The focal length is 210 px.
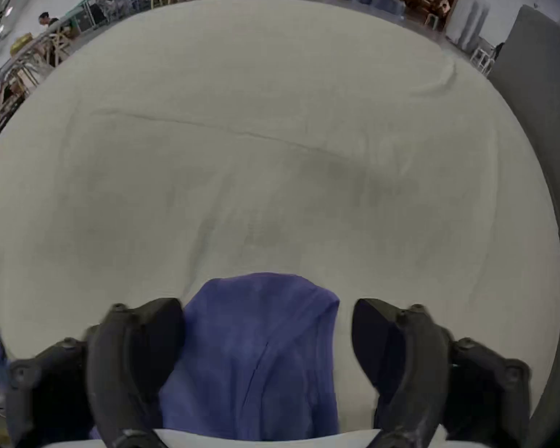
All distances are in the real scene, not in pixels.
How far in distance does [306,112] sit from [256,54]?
13.4 cm

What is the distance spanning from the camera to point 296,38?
0.919 feet

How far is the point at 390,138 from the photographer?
0.270 metres

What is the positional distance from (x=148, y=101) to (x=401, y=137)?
0.398 meters

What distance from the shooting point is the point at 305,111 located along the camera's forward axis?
0.261 metres

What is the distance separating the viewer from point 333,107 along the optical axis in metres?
0.264

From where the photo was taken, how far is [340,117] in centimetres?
26.5

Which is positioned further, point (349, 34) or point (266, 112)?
point (349, 34)

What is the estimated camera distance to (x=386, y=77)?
264 mm

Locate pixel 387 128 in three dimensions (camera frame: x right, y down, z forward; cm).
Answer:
(16.9, -14.2, 26.8)

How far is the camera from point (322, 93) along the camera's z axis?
0.259 m

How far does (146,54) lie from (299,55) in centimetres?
31.5

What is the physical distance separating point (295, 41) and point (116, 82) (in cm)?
34.2

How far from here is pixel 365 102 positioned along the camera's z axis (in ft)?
0.864

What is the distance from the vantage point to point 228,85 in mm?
249

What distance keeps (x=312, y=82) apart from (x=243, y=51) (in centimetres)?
13.0

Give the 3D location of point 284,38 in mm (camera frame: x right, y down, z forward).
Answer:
(15, -342, 278)

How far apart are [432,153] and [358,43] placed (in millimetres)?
270

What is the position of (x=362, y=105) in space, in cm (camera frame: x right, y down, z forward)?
(13.0, -17.7, 26.4)
